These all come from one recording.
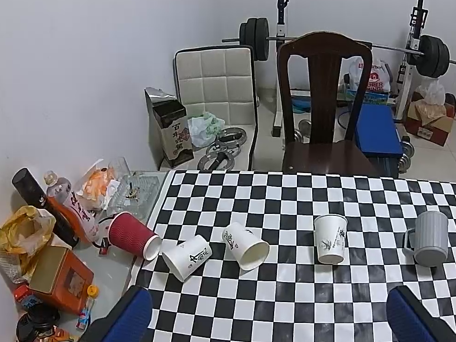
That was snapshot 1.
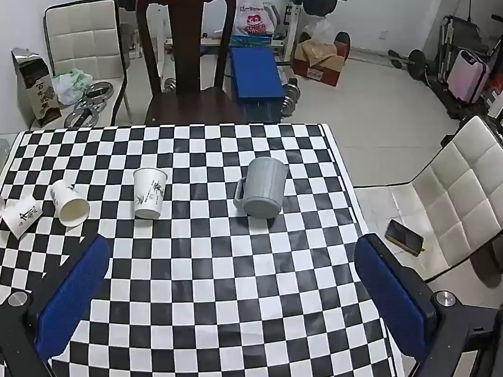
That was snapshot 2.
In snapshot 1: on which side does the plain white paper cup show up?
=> right
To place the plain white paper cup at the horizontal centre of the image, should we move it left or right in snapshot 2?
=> right
